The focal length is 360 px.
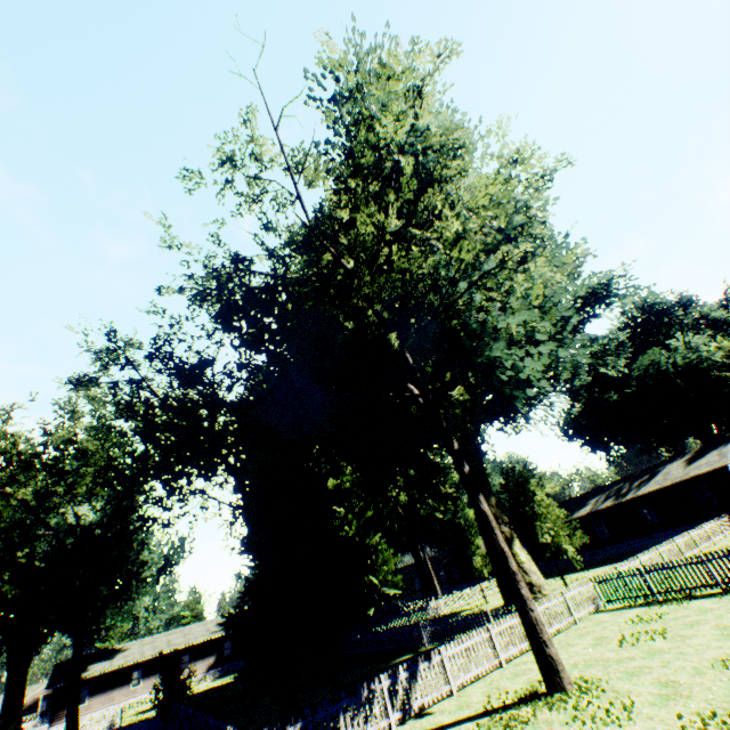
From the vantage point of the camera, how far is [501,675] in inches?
490

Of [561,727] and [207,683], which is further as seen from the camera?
[207,683]

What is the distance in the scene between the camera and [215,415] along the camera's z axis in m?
18.5

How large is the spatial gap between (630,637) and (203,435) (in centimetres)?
1907

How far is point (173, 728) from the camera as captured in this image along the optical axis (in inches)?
837

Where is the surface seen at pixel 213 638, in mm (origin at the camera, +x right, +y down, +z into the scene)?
(-19577, 35387, 47281)

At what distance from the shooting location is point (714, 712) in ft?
21.7

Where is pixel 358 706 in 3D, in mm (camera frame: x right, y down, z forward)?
(-185, 10083, 10773)

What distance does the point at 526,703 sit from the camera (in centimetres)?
958

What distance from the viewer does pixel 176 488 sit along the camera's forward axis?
20594 millimetres

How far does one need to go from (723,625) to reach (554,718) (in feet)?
21.1

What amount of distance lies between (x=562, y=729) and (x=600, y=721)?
0.79m

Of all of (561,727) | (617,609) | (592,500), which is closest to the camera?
(561,727)

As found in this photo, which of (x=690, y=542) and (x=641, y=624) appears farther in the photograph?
(x=690, y=542)

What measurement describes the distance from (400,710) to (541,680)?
14.2ft

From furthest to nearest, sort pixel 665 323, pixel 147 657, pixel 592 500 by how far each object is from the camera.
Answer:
pixel 665 323, pixel 147 657, pixel 592 500

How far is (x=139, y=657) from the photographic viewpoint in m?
42.5

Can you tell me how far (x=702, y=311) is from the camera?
161 feet

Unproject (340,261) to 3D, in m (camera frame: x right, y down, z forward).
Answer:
(-0.90, -3.77, 13.33)

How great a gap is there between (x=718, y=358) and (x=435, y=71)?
45.1m

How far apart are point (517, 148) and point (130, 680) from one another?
202ft

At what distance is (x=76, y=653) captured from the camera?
2577 cm

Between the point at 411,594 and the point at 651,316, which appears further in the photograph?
the point at 411,594
